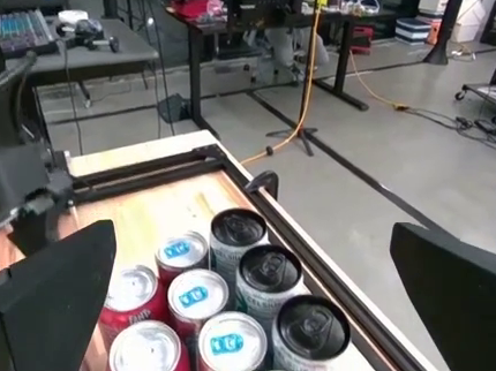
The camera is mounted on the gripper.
(1) Hey, is the red can at column 147, row 356 within 9 cm of your fingertips right now?
Solution: no
